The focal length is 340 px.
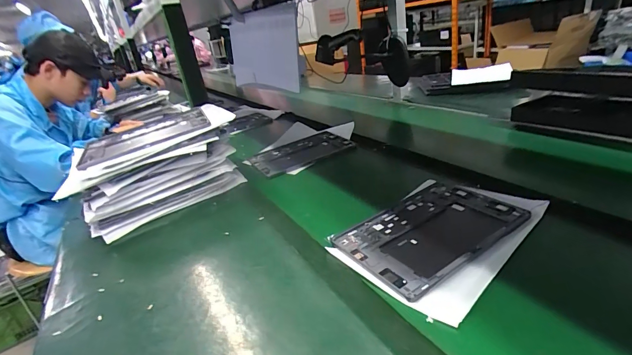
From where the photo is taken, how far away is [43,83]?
3.882 ft

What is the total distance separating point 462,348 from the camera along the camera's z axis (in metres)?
0.341

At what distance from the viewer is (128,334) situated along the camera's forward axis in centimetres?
43.8

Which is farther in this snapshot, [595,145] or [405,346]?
[595,145]

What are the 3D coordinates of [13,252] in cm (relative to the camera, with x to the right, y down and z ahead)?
(-105.6, 26.2, 120.4)

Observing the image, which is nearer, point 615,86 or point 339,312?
point 339,312

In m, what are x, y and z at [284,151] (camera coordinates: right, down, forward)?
(-0.089, -0.072, 0.966)

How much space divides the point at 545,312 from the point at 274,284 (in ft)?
1.027

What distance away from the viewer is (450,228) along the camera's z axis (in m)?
0.519

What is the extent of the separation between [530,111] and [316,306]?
2.468 ft

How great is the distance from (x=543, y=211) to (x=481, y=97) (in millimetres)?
790

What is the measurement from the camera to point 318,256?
500 mm

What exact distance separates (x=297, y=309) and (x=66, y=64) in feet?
4.187

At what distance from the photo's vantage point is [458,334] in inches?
13.99

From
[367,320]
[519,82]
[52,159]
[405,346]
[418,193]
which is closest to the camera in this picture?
[405,346]

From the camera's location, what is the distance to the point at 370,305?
40.2 centimetres

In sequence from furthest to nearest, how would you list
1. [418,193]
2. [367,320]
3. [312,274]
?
[418,193] → [312,274] → [367,320]

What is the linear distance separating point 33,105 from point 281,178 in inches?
37.56

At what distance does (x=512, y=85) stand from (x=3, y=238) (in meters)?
1.797

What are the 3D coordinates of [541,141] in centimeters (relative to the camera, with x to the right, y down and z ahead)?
(51.0, -8.1, 77.8)

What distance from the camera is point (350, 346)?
0.357m

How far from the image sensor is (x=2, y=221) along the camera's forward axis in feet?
3.698
